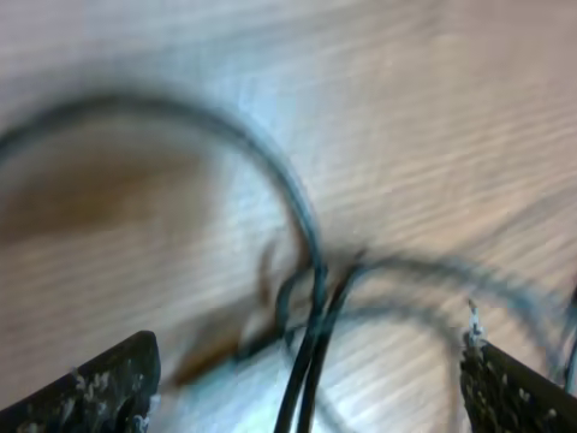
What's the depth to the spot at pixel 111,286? 135mm
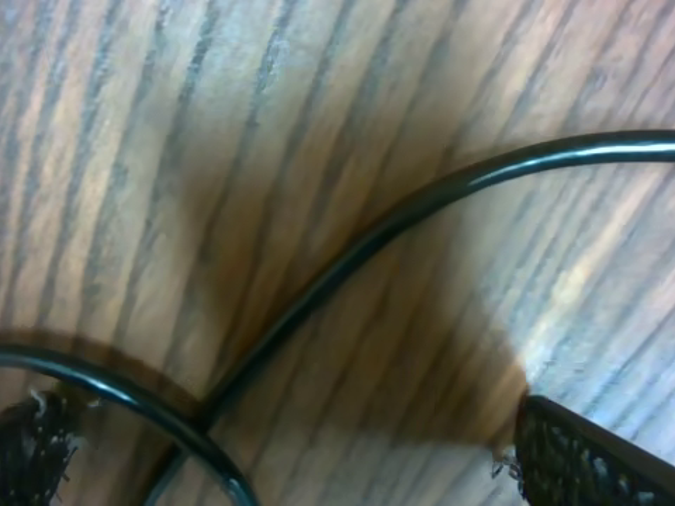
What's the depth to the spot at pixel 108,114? 81mm
